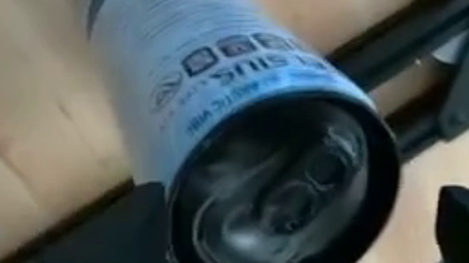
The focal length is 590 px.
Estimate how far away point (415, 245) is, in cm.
38.5
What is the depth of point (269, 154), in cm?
12.3
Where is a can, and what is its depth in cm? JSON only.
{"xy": [260, 139], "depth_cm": 12.1}
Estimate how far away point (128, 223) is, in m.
0.083
